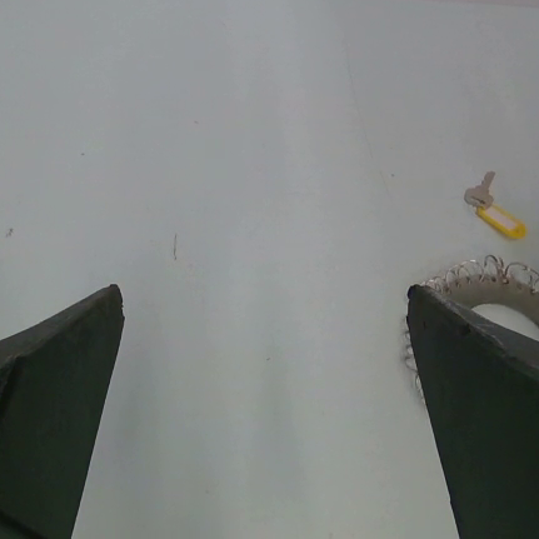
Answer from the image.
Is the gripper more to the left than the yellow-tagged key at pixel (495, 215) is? Yes.
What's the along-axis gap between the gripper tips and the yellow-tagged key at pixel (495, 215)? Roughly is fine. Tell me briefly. Approximately 0.23 meters.
